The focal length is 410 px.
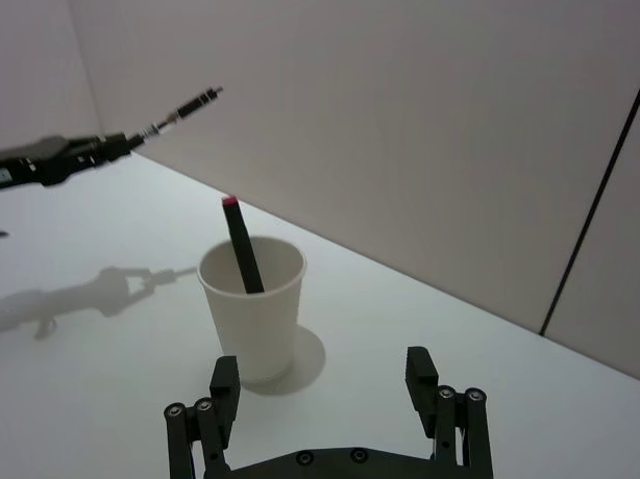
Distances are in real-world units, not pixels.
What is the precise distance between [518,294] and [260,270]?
0.275m

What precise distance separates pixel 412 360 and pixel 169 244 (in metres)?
0.501

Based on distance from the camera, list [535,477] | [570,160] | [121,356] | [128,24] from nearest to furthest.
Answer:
[535,477] → [570,160] → [121,356] → [128,24]

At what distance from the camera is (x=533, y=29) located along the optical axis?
0.328 m

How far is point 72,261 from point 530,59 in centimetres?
58.8

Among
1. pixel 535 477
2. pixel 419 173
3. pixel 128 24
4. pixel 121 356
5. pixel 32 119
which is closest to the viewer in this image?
pixel 535 477

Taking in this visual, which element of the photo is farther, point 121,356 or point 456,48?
point 121,356

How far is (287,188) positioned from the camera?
2.041ft

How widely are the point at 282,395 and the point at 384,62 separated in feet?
1.133

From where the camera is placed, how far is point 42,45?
0.846 metres

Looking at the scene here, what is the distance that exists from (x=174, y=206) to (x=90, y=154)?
12.20 inches

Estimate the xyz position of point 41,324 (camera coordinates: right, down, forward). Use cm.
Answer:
(-31.3, 9.6, 45.1)

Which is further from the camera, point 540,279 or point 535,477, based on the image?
point 540,279

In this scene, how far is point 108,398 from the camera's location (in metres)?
0.367

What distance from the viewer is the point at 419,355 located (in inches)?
6.57

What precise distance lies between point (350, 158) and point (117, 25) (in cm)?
56.2

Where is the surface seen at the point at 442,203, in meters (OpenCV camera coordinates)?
(0.135, -0.039, 0.454)

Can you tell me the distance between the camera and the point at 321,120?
0.519 meters

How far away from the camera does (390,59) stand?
421 millimetres

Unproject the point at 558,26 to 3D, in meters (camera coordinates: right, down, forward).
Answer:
(0.183, -0.164, 0.317)

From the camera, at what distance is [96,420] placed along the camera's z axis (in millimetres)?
348

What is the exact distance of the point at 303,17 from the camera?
1.538ft

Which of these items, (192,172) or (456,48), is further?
(192,172)
